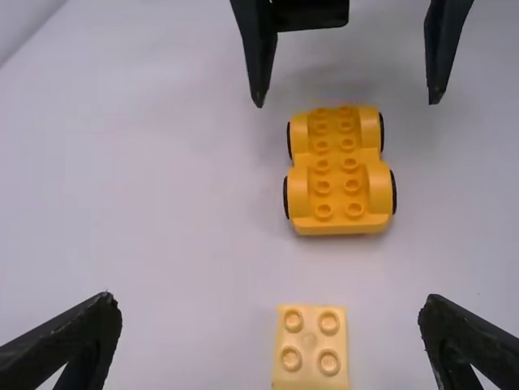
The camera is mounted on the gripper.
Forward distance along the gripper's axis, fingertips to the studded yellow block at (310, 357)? It's 2.0cm.
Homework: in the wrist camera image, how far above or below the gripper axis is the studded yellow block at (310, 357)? Just 4.7cm down.
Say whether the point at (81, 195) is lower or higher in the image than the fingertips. In the image, the point at (81, 195) appears higher than the fingertips.
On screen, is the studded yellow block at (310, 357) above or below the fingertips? In the image, the studded yellow block at (310, 357) is below the fingertips.
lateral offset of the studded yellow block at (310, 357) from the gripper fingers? My estimate is 1.8cm to the right.
